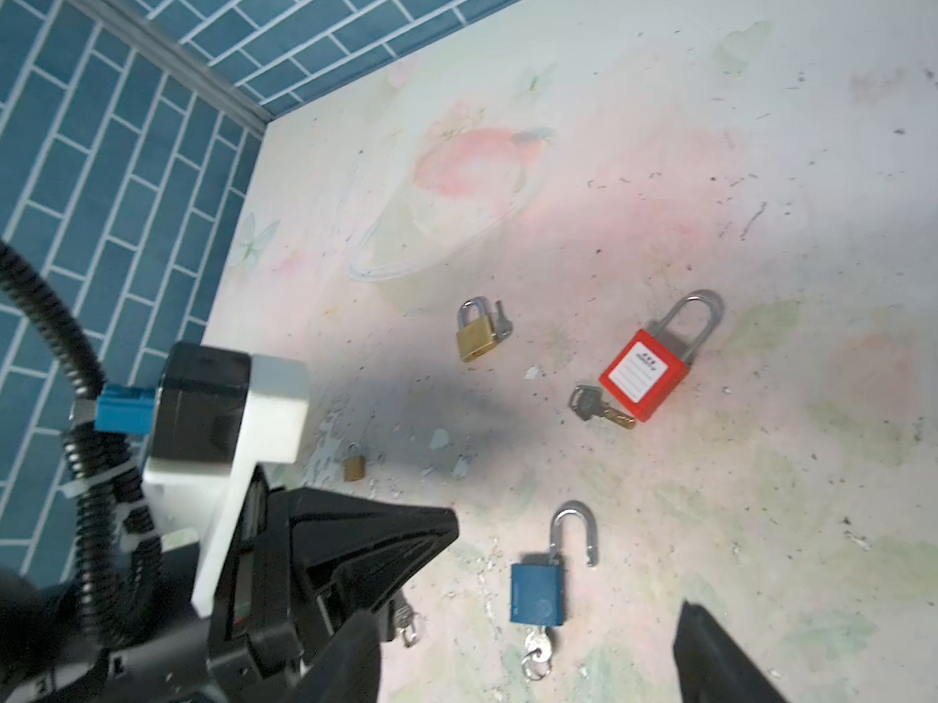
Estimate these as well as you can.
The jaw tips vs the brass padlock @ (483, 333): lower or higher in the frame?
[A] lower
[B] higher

A

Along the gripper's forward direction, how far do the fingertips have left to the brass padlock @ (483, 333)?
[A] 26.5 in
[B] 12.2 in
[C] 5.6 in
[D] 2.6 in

B

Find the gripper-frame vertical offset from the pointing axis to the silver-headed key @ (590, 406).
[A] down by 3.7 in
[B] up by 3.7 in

A

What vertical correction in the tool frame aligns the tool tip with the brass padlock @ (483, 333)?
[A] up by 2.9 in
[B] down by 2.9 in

B

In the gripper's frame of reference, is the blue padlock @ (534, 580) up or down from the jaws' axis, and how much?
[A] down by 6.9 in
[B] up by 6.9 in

A

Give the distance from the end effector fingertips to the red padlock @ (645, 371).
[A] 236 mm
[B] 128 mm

A

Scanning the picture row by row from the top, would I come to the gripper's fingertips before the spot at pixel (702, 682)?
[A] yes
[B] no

A

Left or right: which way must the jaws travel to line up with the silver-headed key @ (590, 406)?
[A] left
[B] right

B

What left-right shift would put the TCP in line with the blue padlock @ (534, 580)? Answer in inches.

right by 0.5 in

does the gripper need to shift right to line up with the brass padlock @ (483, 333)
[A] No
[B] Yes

A

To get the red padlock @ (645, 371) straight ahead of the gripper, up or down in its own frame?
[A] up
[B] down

B

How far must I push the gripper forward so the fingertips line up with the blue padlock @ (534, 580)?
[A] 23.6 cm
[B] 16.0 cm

B

